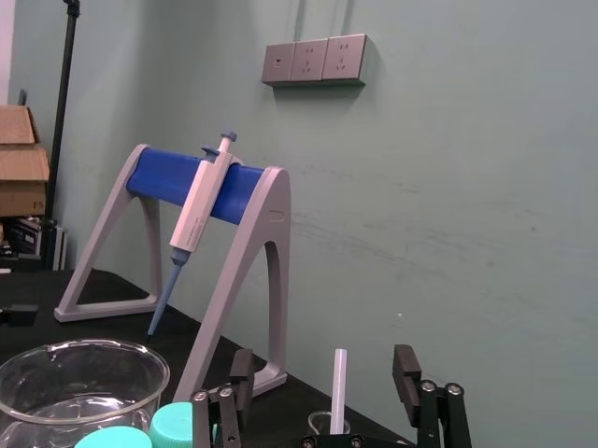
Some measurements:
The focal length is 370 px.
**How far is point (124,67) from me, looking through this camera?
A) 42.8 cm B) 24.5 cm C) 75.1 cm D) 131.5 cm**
D) 131.5 cm

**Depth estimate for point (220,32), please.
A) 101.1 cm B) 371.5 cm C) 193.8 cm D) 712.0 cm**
A) 101.1 cm

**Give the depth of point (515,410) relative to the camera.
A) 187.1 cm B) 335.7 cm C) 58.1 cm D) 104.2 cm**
C) 58.1 cm

